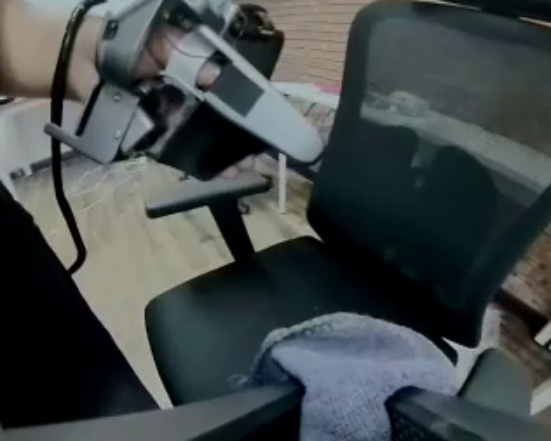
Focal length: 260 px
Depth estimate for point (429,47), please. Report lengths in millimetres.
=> 359 millimetres
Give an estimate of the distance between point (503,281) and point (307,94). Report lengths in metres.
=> 0.942 metres
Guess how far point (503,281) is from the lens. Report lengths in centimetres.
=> 28.8 centimetres
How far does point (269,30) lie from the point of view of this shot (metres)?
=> 1.202 metres
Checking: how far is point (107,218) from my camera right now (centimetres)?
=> 164.1 centimetres
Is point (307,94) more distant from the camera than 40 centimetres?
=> yes
